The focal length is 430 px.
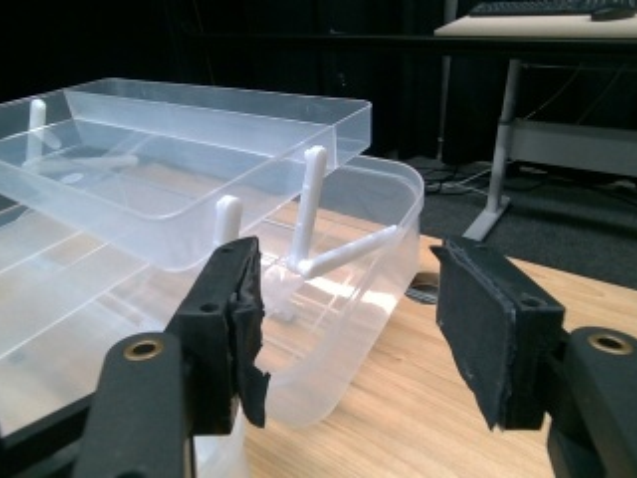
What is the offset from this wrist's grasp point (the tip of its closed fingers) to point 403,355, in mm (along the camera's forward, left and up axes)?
(238, -60, -88)

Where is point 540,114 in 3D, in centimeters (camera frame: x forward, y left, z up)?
(170.2, -87.4, 49.0)

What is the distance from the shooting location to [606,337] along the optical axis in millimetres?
66

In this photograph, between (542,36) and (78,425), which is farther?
(542,36)

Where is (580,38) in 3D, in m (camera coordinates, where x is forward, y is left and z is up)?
(0.874, -0.531, 0.406)

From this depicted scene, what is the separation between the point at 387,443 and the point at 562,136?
1513 mm

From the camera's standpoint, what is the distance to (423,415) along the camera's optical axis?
30.3cm

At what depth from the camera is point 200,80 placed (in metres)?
1.478

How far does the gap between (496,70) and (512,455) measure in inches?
74.86

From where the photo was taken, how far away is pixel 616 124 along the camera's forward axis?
1.617 meters

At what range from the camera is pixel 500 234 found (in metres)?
1.630

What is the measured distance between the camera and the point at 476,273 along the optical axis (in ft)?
0.268

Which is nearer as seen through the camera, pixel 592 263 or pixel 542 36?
pixel 542 36

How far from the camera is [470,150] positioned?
2.096 m

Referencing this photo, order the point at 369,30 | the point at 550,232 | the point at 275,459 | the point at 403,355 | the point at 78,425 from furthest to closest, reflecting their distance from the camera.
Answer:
the point at 369,30 > the point at 550,232 > the point at 403,355 > the point at 275,459 > the point at 78,425

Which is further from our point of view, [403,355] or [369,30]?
[369,30]

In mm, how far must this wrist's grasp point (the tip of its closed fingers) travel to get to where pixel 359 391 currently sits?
240

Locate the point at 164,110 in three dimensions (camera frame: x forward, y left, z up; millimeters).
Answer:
(333, 120, 99)

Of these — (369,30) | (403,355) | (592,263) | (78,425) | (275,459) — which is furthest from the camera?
(369,30)

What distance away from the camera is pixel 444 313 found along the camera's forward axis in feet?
0.314

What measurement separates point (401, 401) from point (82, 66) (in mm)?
1230

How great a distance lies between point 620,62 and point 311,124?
89.3 centimetres

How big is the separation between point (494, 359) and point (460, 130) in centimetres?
216.1

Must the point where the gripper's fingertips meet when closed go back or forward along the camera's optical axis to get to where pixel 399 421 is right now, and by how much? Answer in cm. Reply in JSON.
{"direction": "forward", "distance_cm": 18.8}

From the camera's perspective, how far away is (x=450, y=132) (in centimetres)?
209.2

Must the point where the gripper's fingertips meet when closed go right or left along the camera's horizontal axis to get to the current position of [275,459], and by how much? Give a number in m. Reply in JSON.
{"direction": "left", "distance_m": 0.036}

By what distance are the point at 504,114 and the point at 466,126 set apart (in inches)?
21.45
